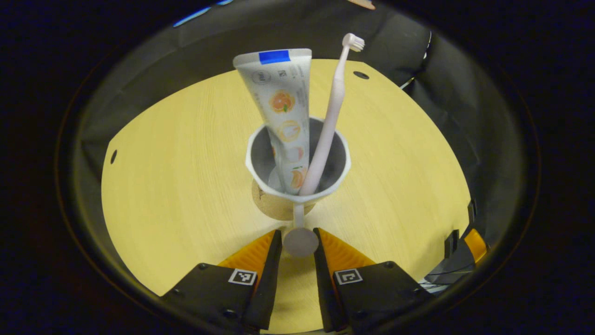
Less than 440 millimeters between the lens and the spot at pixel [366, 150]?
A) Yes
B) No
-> A)
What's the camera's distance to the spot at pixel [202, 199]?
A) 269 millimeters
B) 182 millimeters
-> B)
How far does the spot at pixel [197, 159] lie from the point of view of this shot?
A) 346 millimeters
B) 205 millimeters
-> B)
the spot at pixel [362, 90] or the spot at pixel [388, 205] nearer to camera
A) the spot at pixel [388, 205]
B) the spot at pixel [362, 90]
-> A)
